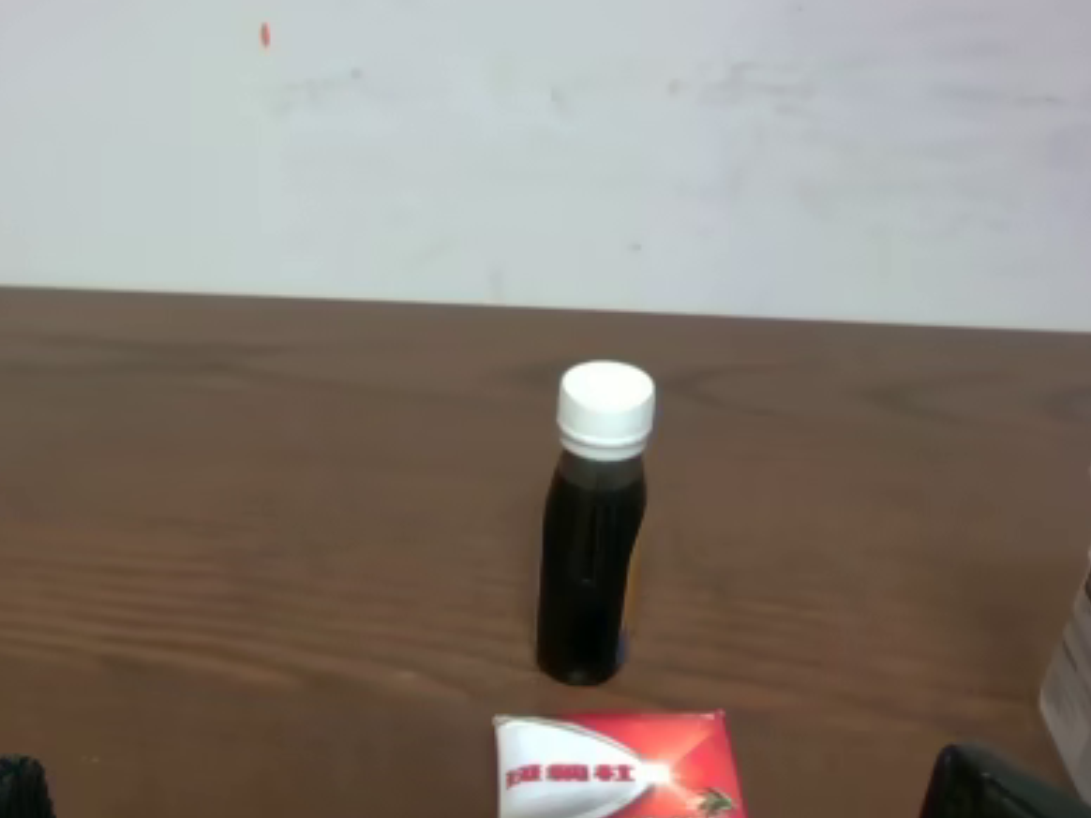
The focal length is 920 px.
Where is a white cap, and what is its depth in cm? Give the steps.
Position in the image: (608, 389)
Edge pixels: (605, 361), (605, 459)
Size in pixels = 459 - 361 = 98 px
True size: about 3.2 cm
Distance from the camera = focal length * true size / size in pixels = 920 * 3.2 / 98 = 30.0 cm
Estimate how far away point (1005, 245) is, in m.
0.547
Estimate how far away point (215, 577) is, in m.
0.385
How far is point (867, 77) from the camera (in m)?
0.506
